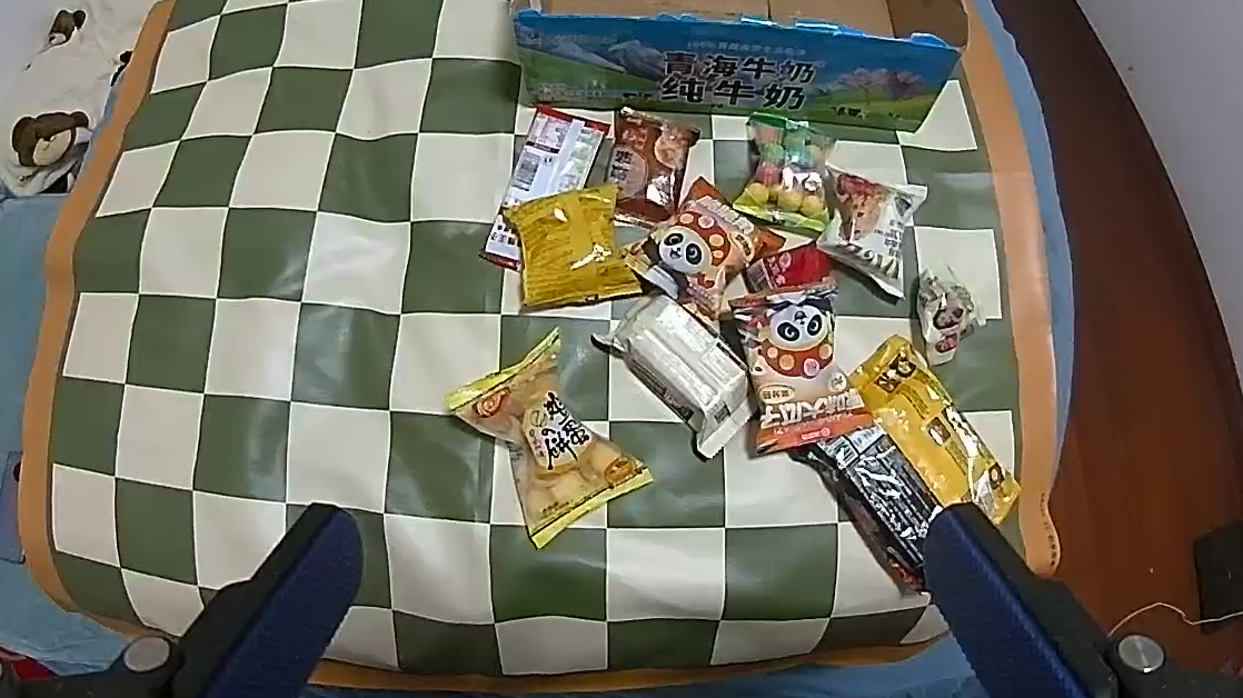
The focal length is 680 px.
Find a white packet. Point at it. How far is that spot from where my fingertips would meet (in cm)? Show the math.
Where the fingertips would meet: at (634, 478), depth ≈ 13.1 cm
White packet: at (677, 360), depth ≈ 33.8 cm
Ahead = object depth - fingertip depth = 33.8 - 13.1 = 20.7 cm
Right of the fingertips ≈ 2.1 cm
Down from the fingertips ≈ -0.5 cm
Total distance = √(ahead² + right² + down²) = √(20.7² + 2.1² + (-0.5)²) = 20.8 cm
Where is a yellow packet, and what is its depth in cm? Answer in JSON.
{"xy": [572, 249], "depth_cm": 36.2}
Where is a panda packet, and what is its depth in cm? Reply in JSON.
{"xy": [794, 366], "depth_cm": 34.2}
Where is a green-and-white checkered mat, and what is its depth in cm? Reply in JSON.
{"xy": [282, 266], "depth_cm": 33.7}
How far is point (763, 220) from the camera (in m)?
0.383
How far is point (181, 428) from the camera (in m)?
0.303
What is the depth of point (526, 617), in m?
0.301
